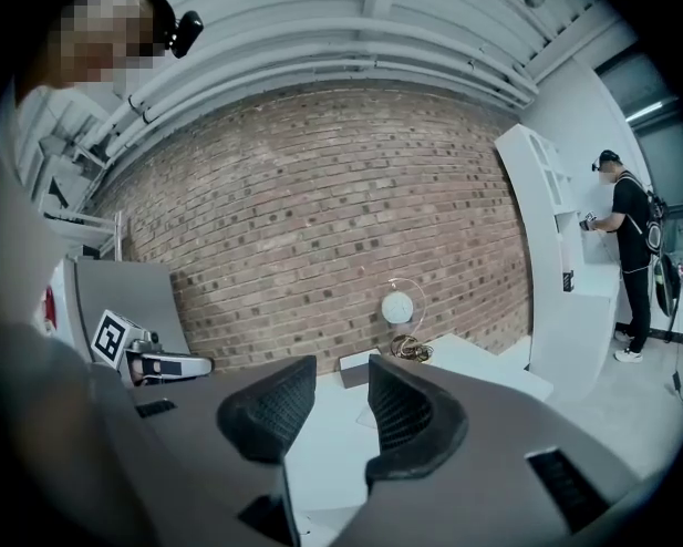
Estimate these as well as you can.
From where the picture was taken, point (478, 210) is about 82.5 cm away.
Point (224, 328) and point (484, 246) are 154.8 cm apart.
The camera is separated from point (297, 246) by 76.4 cm.
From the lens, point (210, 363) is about 19.2 cm away.
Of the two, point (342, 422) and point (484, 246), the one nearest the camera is point (342, 422).
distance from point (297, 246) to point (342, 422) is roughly 73.1 cm
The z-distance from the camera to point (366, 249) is 78.5 cm.
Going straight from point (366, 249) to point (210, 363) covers 71.3 cm.
